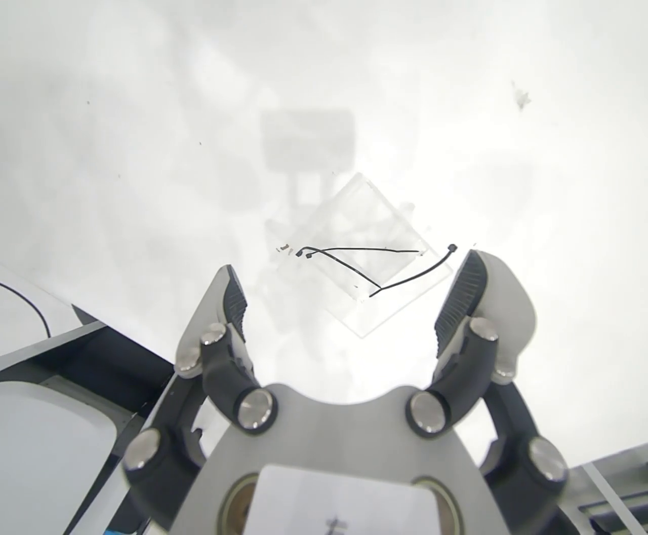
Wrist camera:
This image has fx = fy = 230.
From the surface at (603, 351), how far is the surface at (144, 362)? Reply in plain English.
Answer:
The distance separating the surface at (603, 351) and the surface at (144, 362) is roughly 767 millimetres.
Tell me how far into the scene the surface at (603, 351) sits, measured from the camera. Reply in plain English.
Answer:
The distance between the lens and the surface at (603, 351) is 245 millimetres.
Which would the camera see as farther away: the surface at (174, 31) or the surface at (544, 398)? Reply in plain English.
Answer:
Out of the surface at (174, 31) and the surface at (544, 398), the one further from the camera is the surface at (544, 398).
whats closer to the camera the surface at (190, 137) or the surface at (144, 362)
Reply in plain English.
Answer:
Between the surface at (144, 362) and the surface at (190, 137), the nearer to the camera turns out to be the surface at (190, 137).
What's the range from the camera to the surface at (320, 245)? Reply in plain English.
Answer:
From where the picture was taken, the surface at (320, 245) is about 199 millimetres away.
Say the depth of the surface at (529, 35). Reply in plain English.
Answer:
The surface at (529, 35) is at a depth of 142 millimetres.
